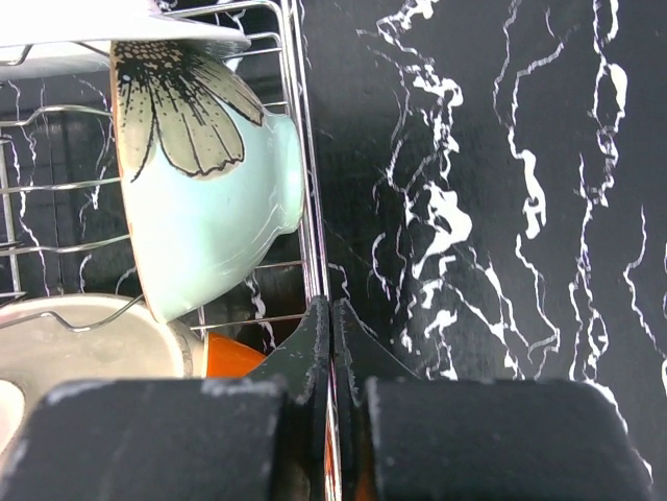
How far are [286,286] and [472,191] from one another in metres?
0.13

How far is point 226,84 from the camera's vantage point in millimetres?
145

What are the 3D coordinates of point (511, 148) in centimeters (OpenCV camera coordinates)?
(10.6, -6.5, 24.8)

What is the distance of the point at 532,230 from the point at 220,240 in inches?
7.57

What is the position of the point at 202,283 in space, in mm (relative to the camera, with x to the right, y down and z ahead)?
(-48, 10, 147)

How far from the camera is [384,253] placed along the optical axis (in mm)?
253

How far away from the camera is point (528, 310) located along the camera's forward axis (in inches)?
9.84

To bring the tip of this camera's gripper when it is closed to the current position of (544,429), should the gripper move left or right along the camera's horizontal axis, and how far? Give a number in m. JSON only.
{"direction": "right", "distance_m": 0.018}

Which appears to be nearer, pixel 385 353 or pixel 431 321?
pixel 385 353

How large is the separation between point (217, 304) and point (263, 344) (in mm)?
39

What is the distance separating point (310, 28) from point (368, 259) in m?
0.15

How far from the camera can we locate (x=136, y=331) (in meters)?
0.19

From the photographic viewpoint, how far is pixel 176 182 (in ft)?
0.41

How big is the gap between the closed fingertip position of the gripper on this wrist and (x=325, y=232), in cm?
11.1

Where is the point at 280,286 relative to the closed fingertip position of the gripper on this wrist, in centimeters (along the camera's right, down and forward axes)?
(-3.4, 0.0, 10.7)

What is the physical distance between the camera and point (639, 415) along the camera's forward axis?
32 millimetres

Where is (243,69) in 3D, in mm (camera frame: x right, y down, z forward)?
(-59, -116, 255)

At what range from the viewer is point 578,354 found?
0.25m

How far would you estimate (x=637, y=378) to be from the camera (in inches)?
9.72

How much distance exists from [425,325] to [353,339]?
0.16 metres

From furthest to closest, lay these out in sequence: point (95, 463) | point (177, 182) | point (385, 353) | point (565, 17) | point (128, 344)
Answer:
point (565, 17) → point (128, 344) → point (177, 182) → point (385, 353) → point (95, 463)

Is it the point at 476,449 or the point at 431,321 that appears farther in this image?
the point at 431,321

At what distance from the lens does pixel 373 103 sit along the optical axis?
0.826 feet

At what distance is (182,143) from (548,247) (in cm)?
21.7

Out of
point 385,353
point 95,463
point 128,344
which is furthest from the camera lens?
point 128,344

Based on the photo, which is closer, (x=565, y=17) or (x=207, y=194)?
(x=207, y=194)

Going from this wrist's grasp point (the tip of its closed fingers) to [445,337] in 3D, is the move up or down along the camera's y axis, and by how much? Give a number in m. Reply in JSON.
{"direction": "down", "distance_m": 0.032}
